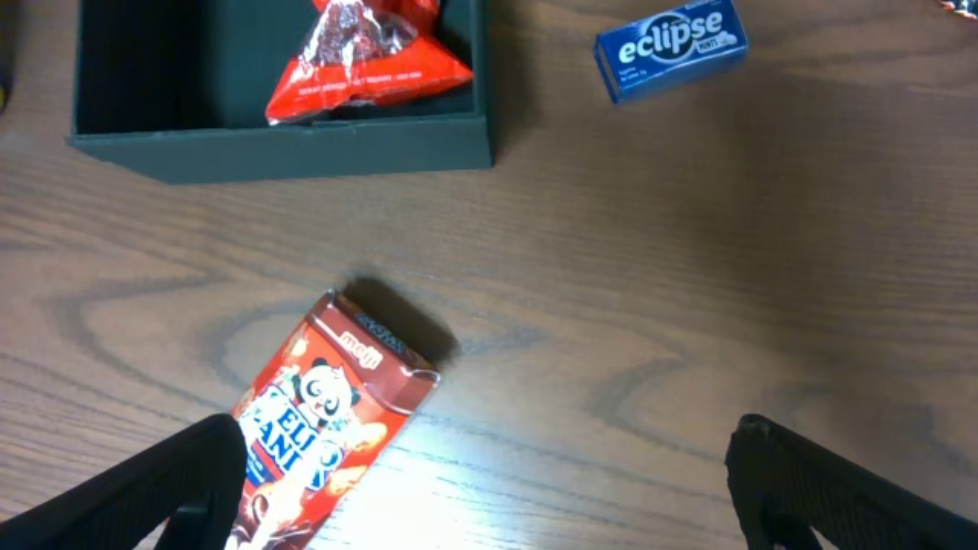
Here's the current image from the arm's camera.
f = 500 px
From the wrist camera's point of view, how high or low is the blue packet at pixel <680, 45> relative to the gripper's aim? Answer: Up: 0.073 metres
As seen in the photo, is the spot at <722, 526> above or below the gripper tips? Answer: Below
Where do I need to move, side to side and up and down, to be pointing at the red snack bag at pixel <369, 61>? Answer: Left: 0.060 metres, up: 0.064 metres
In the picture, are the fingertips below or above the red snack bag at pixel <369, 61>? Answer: Below
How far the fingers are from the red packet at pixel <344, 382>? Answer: About 0.168 metres
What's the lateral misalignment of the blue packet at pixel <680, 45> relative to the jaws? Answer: Right: 0.108 metres
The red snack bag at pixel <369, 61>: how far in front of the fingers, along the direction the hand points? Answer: About 0.202 metres
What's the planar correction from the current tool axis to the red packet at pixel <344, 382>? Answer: Left: 0.070 metres, down: 0.081 metres
